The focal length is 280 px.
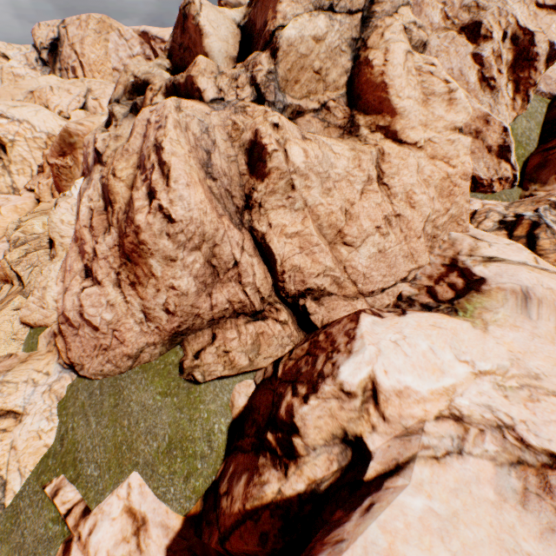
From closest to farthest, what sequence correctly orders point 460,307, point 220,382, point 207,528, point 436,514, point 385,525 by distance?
point 385,525 < point 436,514 < point 207,528 < point 460,307 < point 220,382

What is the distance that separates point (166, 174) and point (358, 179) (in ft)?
15.5

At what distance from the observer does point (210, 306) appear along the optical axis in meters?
7.12

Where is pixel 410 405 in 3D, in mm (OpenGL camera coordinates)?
(2241, -2153, -4703)

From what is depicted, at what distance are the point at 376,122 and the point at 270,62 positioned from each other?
10.5 feet

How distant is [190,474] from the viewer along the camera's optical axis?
6.16 m

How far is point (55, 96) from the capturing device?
49688 millimetres

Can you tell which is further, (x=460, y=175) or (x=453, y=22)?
(x=453, y=22)

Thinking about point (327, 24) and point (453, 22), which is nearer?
point (327, 24)

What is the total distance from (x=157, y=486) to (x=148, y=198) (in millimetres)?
6398

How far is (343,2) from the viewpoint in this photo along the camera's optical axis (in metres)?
7.12

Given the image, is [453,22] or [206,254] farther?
[453,22]

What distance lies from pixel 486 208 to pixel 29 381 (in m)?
14.4

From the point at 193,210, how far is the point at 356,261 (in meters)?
4.30

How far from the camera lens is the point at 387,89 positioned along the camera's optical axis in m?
7.14

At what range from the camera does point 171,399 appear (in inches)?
274

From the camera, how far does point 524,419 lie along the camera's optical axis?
15.0 feet

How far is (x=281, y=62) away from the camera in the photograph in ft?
23.6

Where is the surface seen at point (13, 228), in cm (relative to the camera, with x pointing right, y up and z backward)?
(-1091, 206, -1146)

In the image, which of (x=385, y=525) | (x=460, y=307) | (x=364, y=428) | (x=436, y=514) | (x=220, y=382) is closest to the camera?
(x=385, y=525)

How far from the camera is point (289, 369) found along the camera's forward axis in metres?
6.22

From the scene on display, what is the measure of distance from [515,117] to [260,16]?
9.22 metres

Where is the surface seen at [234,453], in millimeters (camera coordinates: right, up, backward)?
(-964, -3847, -6109)
